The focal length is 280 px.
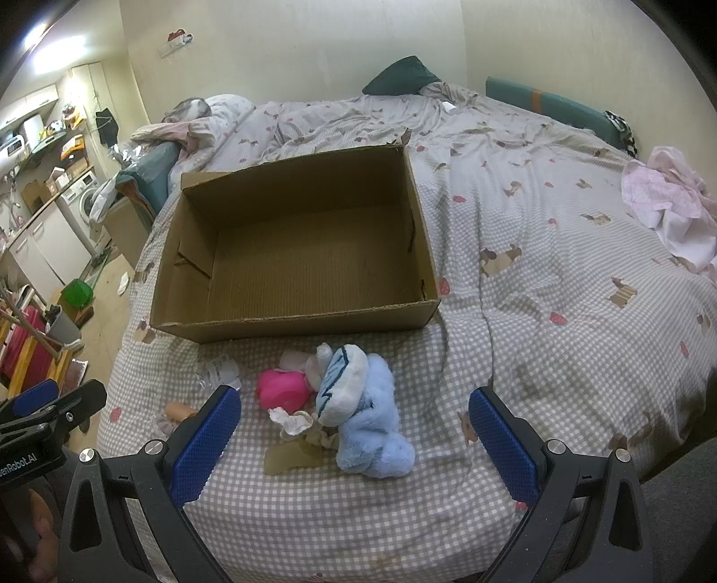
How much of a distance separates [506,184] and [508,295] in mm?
298

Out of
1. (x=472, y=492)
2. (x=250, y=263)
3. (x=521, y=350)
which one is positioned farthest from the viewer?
(x=250, y=263)

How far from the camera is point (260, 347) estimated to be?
280 millimetres

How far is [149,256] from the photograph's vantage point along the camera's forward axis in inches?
18.76

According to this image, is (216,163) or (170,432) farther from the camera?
(216,163)

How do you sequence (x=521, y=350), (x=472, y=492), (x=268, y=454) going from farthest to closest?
(x=521, y=350) → (x=268, y=454) → (x=472, y=492)

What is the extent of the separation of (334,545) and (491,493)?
0.429 feet

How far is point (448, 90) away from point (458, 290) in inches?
60.71

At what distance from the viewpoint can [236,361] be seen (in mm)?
273

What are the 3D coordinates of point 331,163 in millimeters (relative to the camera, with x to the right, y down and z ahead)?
(-28, -166, 280)

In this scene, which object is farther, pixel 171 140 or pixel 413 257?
pixel 171 140

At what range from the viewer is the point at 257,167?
0.272 meters

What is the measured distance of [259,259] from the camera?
0.351m

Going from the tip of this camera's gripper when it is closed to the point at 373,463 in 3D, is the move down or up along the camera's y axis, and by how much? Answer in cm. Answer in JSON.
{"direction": "down", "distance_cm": 7.0}

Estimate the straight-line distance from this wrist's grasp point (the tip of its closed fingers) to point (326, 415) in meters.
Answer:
0.059

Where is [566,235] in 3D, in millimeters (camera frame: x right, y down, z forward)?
(325, -116, 324)

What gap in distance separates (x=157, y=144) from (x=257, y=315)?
0.735 m

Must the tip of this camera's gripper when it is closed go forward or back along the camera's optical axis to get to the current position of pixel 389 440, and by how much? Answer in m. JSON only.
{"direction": "forward", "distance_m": 0.049}

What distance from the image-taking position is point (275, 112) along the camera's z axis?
905 mm

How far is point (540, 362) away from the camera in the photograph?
21.7 cm

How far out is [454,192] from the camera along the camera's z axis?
417mm

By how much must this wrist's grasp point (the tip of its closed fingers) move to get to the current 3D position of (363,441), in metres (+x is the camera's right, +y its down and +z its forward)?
(0.003, 0.052, 0.042)

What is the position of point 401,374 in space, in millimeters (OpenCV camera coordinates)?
(41, 58, 245)

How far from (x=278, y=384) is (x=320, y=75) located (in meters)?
1.721

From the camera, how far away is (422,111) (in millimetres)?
1003

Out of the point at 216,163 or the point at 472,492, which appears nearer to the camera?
the point at 472,492

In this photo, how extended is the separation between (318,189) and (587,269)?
0.380 metres
